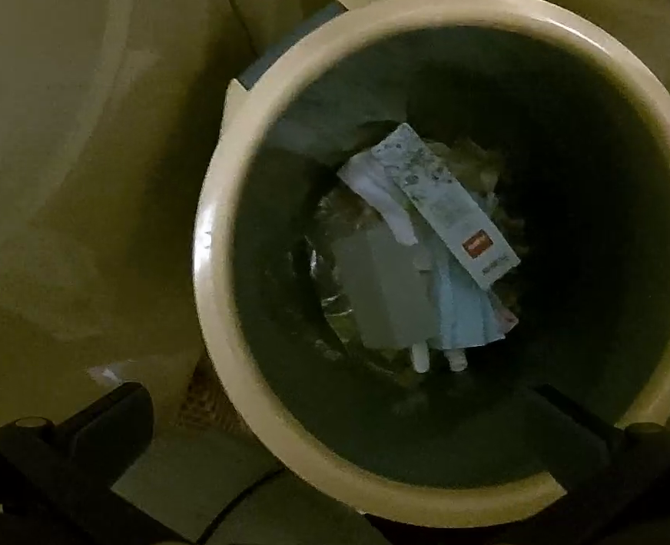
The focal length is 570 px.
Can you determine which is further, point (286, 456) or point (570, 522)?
point (286, 456)

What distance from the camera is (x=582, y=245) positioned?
0.392 m

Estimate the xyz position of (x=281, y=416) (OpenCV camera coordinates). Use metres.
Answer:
(-0.025, 0.068, 0.263)

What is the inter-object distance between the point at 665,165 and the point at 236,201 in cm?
21.3

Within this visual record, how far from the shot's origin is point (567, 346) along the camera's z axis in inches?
14.90

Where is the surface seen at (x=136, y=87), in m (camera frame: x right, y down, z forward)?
(-0.085, -0.078, 0.224)

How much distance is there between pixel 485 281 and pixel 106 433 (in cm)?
34.1

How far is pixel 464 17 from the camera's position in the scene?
0.245 m

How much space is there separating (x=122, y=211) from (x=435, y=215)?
23.1 centimetres

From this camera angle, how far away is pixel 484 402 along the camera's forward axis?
16.08 inches

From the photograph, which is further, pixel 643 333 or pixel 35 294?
pixel 643 333

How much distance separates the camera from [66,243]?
21.8 centimetres

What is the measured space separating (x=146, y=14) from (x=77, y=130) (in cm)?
5.6

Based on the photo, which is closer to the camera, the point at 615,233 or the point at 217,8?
the point at 217,8

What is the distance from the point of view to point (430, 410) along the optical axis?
41.9 cm

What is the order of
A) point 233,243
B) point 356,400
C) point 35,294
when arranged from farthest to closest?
point 356,400
point 233,243
point 35,294

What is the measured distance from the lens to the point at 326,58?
9.27 inches

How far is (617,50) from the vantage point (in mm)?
249

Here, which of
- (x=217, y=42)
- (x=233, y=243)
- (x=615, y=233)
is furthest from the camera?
(x=615, y=233)

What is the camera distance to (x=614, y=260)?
1.127ft

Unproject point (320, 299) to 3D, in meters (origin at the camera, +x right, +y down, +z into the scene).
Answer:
(-0.011, 0.021, 0.455)

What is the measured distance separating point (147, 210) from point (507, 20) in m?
0.210

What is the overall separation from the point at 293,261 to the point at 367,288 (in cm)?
6.1
